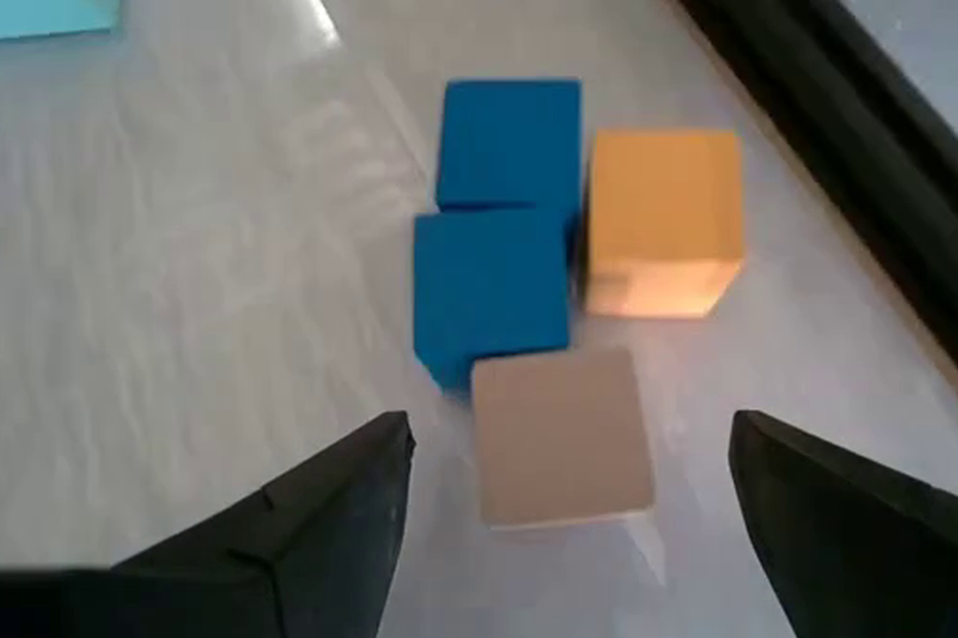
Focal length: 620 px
Any idea how wide the orange-yellow block is?
A) 6 cm
B) 3 cm
C) 26 cm
D) 12 cm
-> B)
How far back from the lens is the orange-yellow block?
A) 42 cm
B) 6 cm
C) 11 cm
D) 22 cm
-> C)
